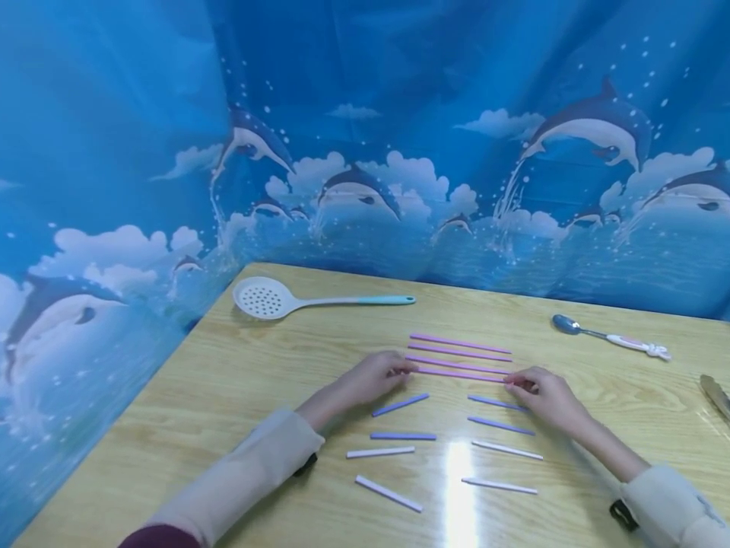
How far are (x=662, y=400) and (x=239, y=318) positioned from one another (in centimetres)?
69.8

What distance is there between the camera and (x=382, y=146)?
1.947ft

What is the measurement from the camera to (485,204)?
1.972ft

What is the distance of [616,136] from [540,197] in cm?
13.6

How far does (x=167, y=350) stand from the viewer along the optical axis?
2.000ft

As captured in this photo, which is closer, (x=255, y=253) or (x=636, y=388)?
(x=636, y=388)

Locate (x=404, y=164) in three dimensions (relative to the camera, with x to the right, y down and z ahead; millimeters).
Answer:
(67, -204, 603)

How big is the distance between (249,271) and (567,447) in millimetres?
651

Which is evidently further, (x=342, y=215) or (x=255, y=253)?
(x=255, y=253)

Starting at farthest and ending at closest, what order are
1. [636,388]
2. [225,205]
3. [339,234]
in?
[339,234] > [225,205] > [636,388]

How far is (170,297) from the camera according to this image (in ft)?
1.979

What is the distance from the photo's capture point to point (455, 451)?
0.464m

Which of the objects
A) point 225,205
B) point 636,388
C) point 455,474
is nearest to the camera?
point 455,474

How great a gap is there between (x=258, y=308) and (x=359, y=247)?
0.745 ft

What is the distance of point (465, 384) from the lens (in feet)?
1.760

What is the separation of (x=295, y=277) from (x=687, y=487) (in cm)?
66.9

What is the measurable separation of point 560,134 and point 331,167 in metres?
0.370

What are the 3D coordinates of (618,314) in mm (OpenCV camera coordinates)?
(468, 83, 617)

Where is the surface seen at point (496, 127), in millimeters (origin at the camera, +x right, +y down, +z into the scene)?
(186, -230, 493)

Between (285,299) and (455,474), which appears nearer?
(455,474)

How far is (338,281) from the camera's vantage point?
73.7 centimetres

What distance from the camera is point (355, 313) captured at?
26.16 inches

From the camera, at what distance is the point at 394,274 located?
0.737 meters
